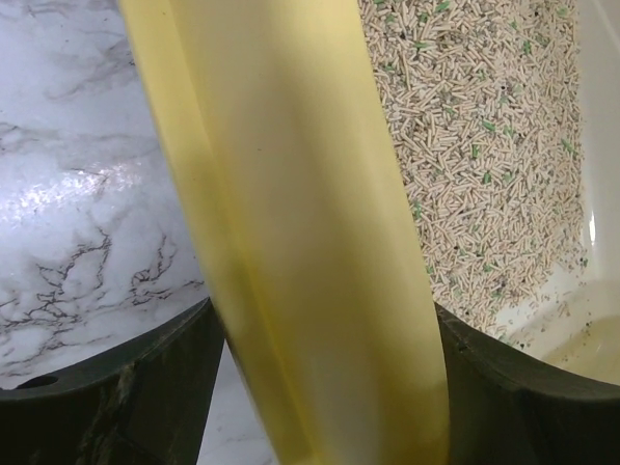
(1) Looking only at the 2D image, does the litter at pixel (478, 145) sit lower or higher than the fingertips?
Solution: higher
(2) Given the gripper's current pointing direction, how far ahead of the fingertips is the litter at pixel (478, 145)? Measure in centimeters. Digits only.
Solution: 10.7
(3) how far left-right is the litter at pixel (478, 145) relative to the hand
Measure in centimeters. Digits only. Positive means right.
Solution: 8.5
